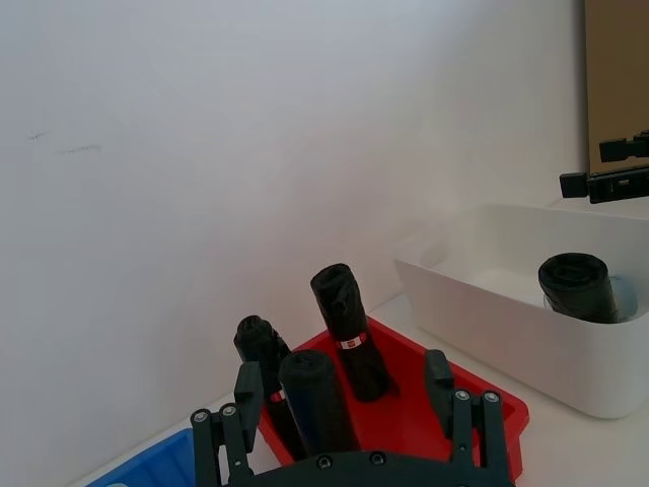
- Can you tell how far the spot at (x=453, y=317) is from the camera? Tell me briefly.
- About 0.461 metres.
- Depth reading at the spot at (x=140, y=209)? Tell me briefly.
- Estimated at 0.449 metres.
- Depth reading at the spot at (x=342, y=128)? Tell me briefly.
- 0.553 metres, roughly.
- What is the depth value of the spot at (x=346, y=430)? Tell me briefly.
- Close to 0.295 metres.
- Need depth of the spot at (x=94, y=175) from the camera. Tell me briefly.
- Close to 0.421 metres.
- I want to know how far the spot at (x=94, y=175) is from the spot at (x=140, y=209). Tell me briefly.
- ~0.057 metres
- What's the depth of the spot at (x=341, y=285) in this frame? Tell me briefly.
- Depth: 0.395 metres.
